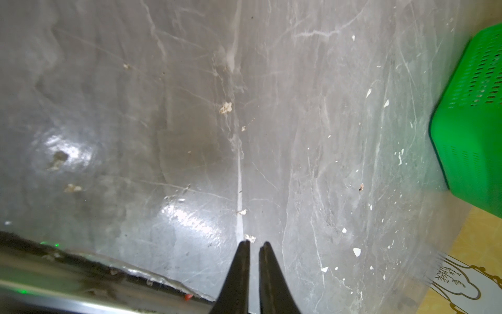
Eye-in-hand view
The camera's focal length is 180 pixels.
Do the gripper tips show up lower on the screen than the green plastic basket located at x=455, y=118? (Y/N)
Y.
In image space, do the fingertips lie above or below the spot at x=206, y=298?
Above.
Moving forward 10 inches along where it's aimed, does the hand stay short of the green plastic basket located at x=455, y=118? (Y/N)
N.
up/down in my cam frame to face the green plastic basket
Up.
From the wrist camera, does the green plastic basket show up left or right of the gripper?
Right.
